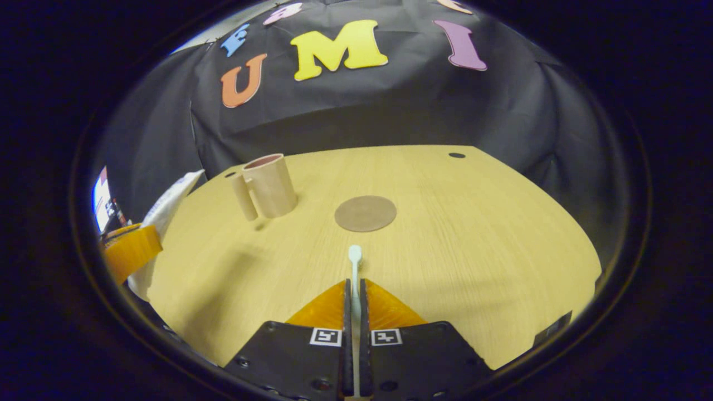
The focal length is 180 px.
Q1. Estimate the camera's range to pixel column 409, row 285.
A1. 14.7cm

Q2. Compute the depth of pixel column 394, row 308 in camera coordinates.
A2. 9.6cm

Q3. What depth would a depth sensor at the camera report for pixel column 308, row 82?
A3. 48.8cm

